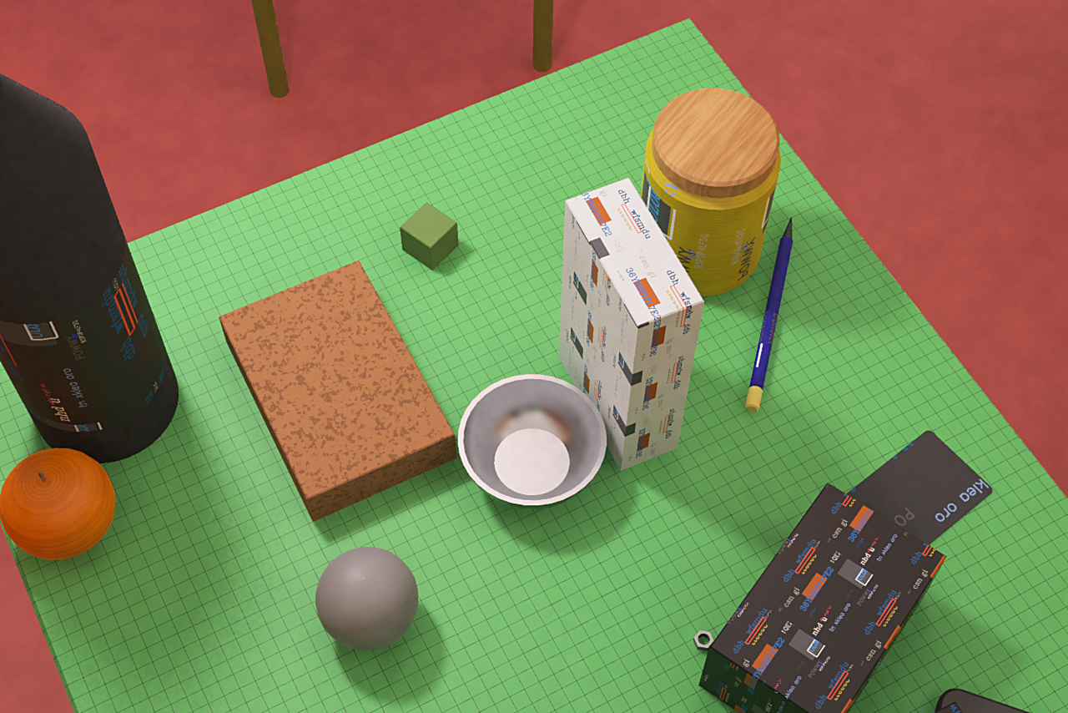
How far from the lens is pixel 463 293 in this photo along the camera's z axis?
100.2 centimetres

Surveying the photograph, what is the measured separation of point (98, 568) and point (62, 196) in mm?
253

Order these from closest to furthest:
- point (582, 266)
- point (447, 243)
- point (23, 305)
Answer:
point (23, 305)
point (582, 266)
point (447, 243)

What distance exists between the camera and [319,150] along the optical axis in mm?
2177

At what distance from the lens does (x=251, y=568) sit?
901 mm

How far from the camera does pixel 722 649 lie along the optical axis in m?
0.815

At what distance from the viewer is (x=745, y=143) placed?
3.013 feet

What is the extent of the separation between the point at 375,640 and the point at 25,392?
24.4 cm

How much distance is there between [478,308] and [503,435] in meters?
0.097

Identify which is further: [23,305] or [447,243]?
[447,243]

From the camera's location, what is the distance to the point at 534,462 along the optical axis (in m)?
0.934

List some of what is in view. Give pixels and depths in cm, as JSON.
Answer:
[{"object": "ball", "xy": [366, 599], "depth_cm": 83.4}, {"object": "box", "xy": [627, 321], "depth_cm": 81.3}]

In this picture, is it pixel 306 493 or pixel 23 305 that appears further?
pixel 306 493

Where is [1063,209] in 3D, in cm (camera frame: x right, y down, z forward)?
(72.5, -20.2, 213.5)

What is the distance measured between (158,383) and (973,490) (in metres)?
0.487

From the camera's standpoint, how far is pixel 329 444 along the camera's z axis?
909 millimetres

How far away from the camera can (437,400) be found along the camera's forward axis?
3.152ft

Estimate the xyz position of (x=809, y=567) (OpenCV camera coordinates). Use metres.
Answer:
(0.149, 0.113, 0.840)
